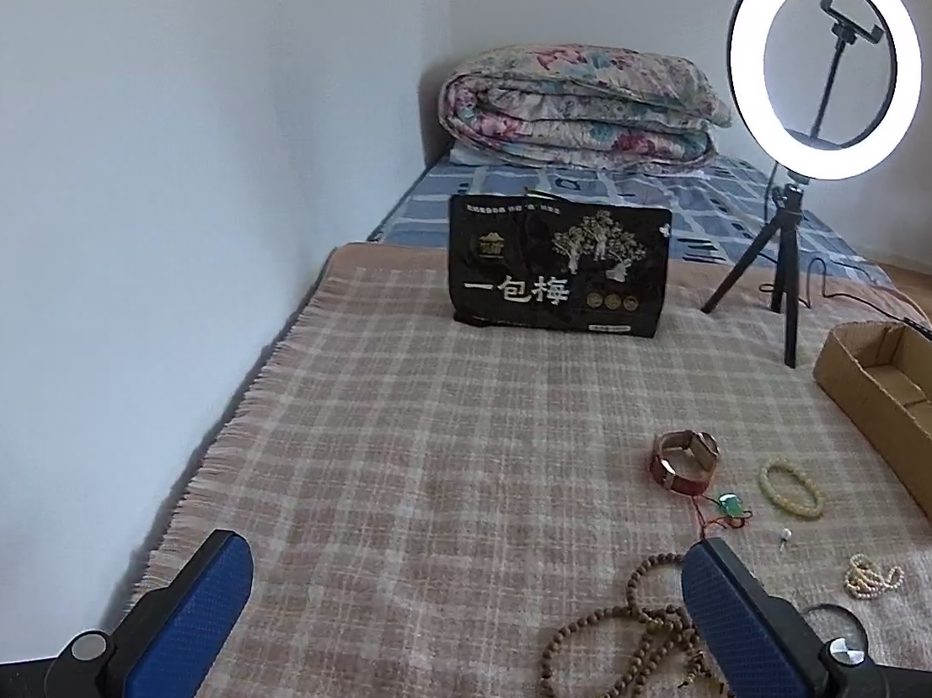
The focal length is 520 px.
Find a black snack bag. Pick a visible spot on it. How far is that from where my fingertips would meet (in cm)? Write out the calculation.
Where the fingertips would meet: at (460, 526), depth ≈ 13.1 cm
Black snack bag: at (537, 260), depth ≈ 53.3 cm
Forward = object depth - fingertip depth = 53.3 - 13.1 = 40.2 cm
Right of the fingertips ≈ 8.0 cm
Down from the fingertips ≈ -17.2 cm
Distance = √(forward² + right² + down²) = √(40.2² + 8.0² + (-17.2)²) = 44.5 cm
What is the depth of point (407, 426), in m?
0.443
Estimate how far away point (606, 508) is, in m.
0.370
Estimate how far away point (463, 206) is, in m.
0.516
